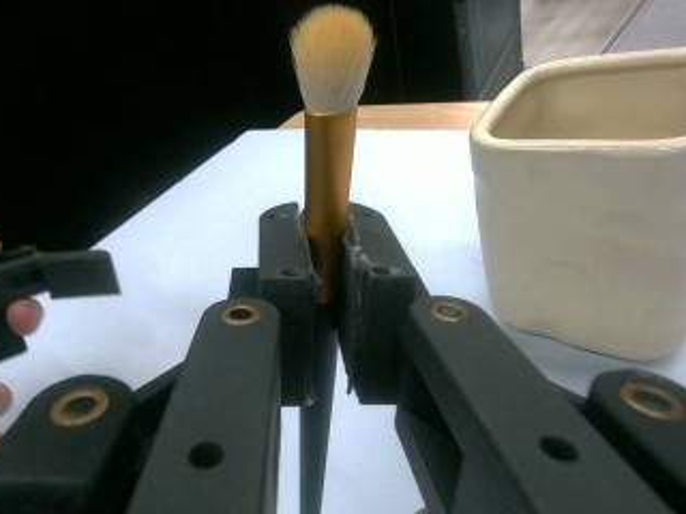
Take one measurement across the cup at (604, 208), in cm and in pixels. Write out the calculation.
True size ≈ 13.0 cm
Opposite edges: (604, 54), (604, 352)
Apparent size = 352 - 54 = 298 px
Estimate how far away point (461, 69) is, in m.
1.428
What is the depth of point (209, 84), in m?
1.286
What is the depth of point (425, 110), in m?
0.523
